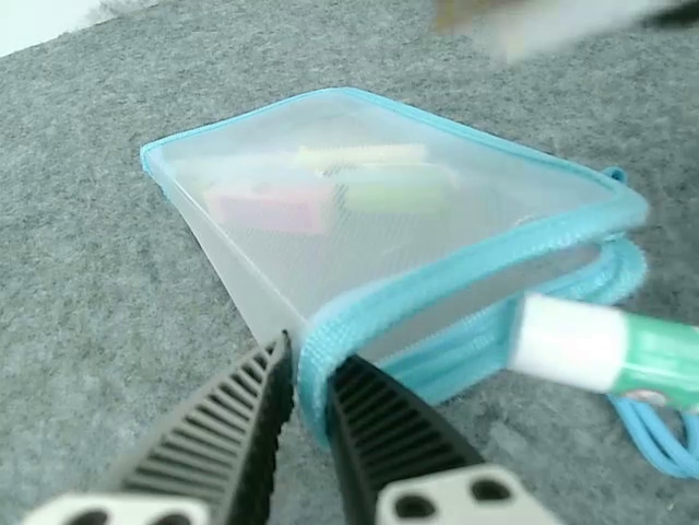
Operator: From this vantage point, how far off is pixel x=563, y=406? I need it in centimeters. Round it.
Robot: 18
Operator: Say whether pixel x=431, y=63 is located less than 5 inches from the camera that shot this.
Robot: No
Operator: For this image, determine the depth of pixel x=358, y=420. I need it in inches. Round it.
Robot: 4
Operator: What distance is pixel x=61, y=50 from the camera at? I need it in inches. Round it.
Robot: 12
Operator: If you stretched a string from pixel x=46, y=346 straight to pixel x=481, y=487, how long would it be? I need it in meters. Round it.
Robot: 0.20
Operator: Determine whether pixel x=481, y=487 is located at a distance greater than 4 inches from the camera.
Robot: No
